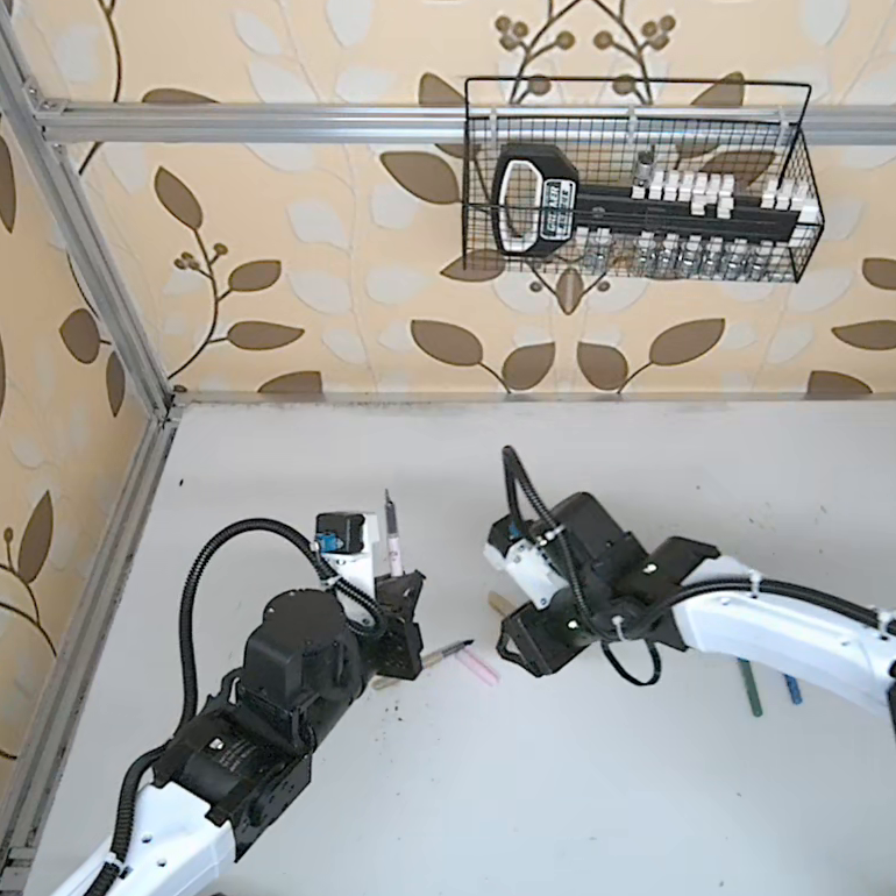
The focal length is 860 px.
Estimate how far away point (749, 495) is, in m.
1.119
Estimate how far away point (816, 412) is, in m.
1.223
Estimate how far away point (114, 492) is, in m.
1.178
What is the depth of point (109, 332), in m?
1.142
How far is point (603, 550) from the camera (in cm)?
70.9
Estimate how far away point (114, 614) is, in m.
1.027
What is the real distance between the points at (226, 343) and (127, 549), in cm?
31.3
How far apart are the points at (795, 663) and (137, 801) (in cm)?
43.0
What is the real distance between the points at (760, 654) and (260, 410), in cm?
86.1
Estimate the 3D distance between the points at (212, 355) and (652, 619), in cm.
83.2
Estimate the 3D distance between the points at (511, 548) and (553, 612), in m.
0.071
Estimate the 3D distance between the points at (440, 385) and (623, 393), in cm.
26.8
